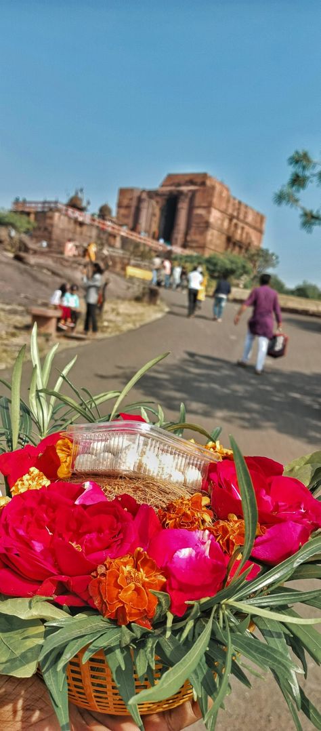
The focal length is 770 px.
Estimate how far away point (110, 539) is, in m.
0.625
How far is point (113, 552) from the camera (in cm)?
61.9
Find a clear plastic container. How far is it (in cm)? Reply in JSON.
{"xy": [138, 452], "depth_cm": 71.2}
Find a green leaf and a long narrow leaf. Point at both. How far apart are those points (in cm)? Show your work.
Green leaf: pixel (246, 503), depth ~ 57.9 cm
Long narrow leaf: pixel (223, 683), depth ~ 54.7 cm
Difference across the image ~ 12.3 cm
Depth difference = 57.9 - 54.7 = 3.2 cm
Total distance = sqrt(difference across the image**2 + depth difference**2) = sqrt(12.3**2 + 3.2**2) = 12.7 cm
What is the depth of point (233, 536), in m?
0.649
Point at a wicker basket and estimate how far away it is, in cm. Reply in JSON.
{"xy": [105, 691], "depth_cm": 61.6}
